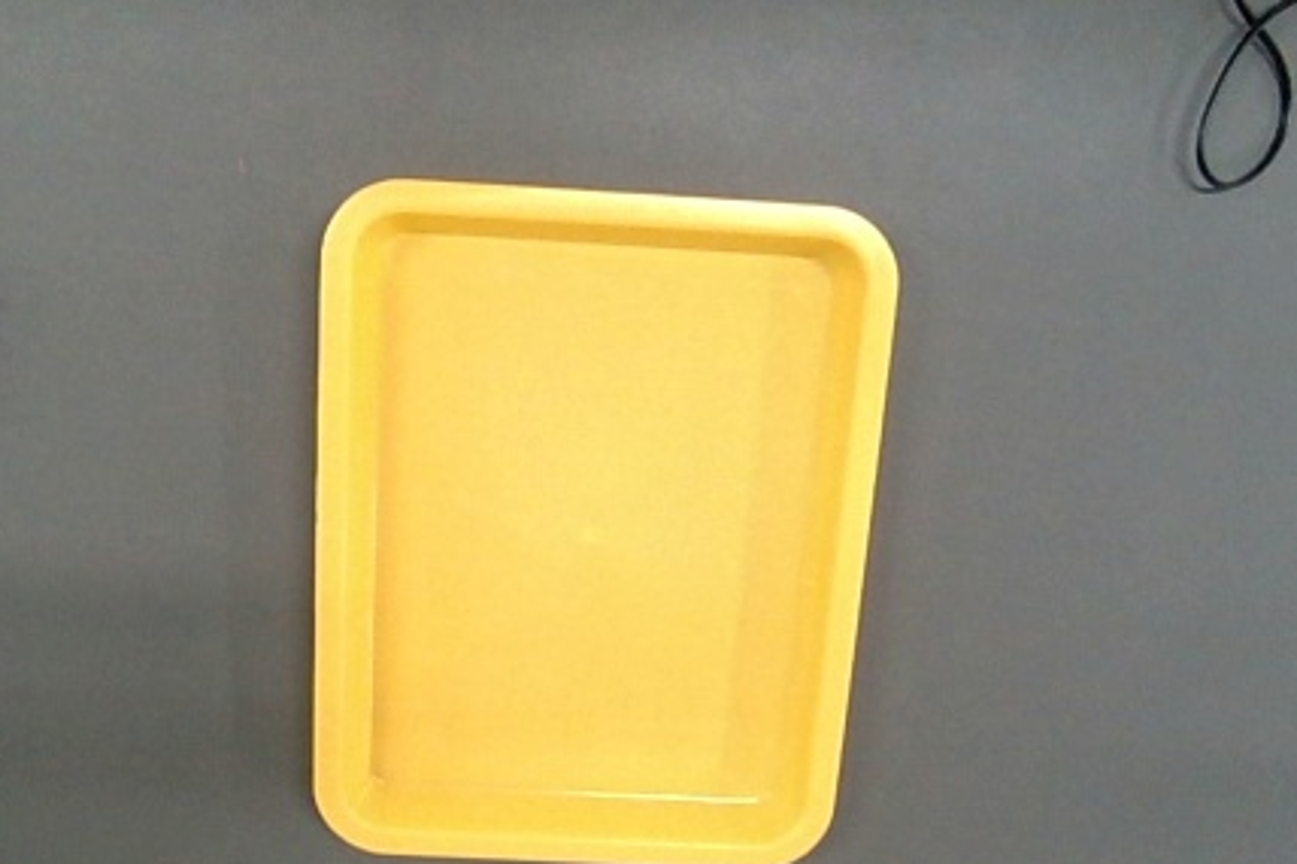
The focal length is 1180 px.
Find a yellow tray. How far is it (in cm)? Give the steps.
Position in the image: (601, 401)
Endpoints: (580, 859), (613, 196)
Size in pixels = √((613 - 580)² + (859 - 196)²) = 664 px
True size ≈ 33.3 cm
Depth = focal length · true size / size in pixels = 1180 · 33.3 / 664 = 59.2 cm
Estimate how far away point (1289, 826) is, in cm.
63.6
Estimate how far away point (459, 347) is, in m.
0.569
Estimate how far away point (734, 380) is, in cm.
57.6
